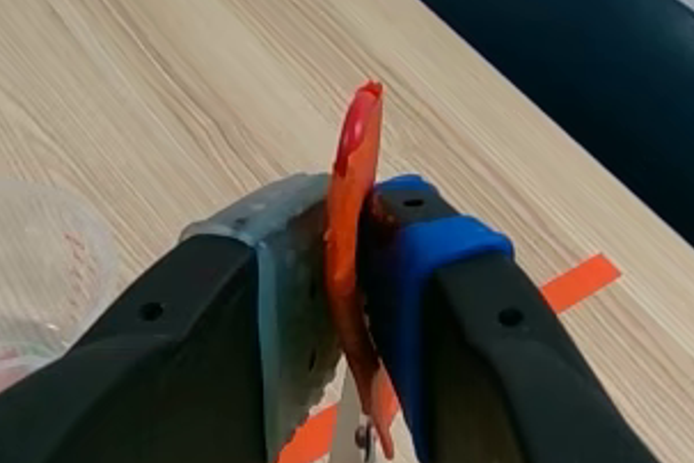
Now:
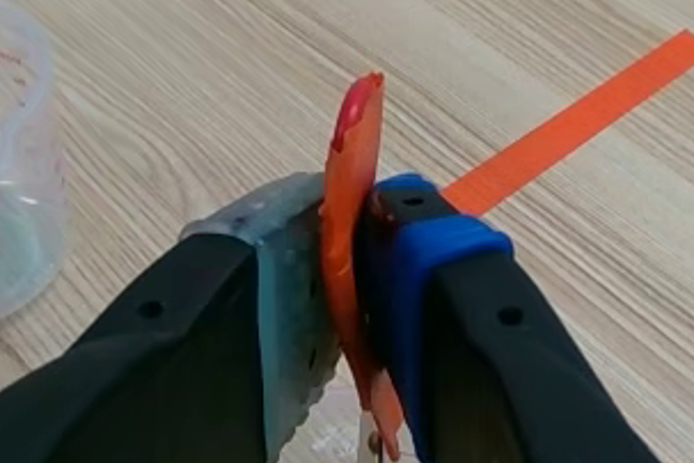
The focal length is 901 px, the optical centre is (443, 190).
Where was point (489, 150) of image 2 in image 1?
hidden
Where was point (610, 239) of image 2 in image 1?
hidden
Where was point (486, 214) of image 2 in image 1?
hidden
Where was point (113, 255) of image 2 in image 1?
hidden
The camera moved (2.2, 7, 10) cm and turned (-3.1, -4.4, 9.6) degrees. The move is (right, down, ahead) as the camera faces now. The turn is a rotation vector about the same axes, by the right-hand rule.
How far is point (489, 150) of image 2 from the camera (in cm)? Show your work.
In image 1: hidden, so can't triangulate
Estimated depth ≈ 38.3 cm
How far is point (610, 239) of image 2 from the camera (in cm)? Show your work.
In image 1: hidden, so can't triangulate
Estimated depth ≈ 35.6 cm
